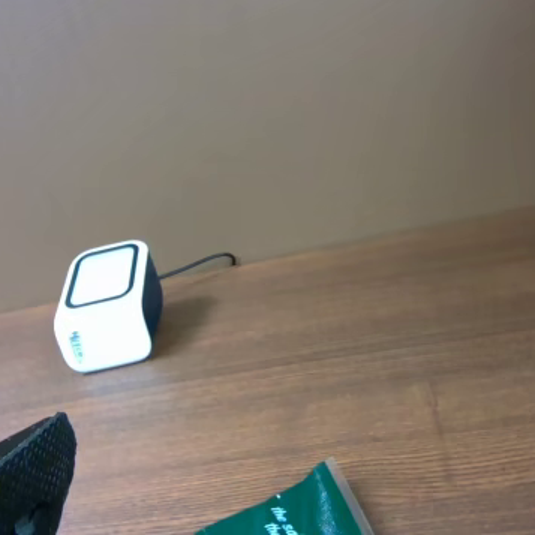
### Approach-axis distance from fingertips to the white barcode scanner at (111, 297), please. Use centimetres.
34.3

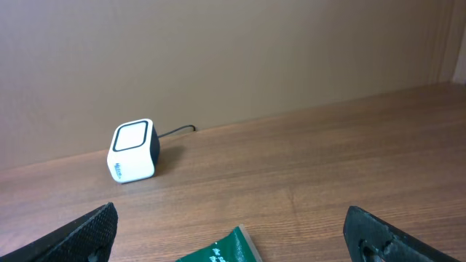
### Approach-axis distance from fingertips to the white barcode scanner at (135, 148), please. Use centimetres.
33.8

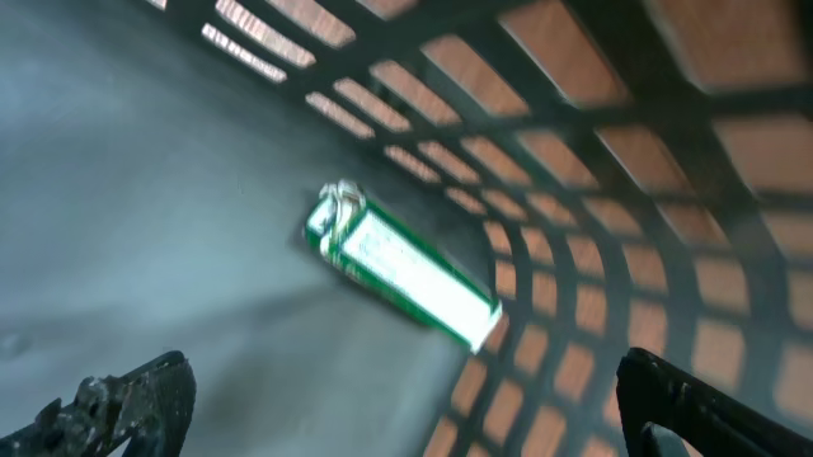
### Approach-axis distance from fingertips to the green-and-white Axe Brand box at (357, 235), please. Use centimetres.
6.6

